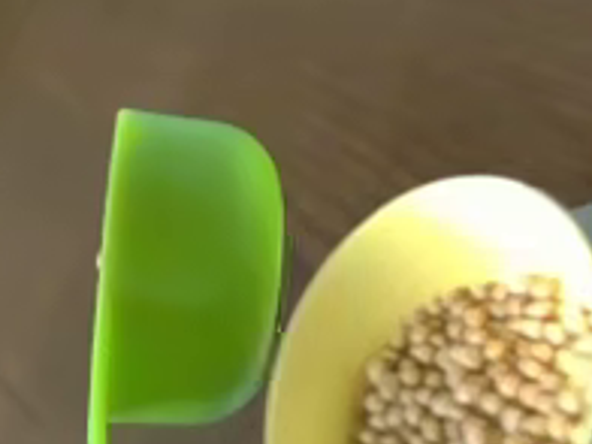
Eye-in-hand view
- how much farther is point (237, 13) compared to point (258, 228)
(A) 72cm
(B) 48cm
(C) 22cm
(D) 33cm
- B
- how much farther is point (7, 385) compared to point (445, 288)
(A) 51cm
(B) 76cm
(C) 33cm
(D) 116cm
- C
- how much farther is point (206, 74) compared to point (442, 40)
(A) 24cm
(B) 15cm
- B
- is the camera less than 30cm away from point (403, 34)
(A) Yes
(B) No
- B
- how far away is point (206, 74) from point (445, 288)
(A) 32cm
(B) 47cm
- A
- Next, the distance between point (442, 40) and point (237, 13).
(A) 38cm
(B) 19cm
- B
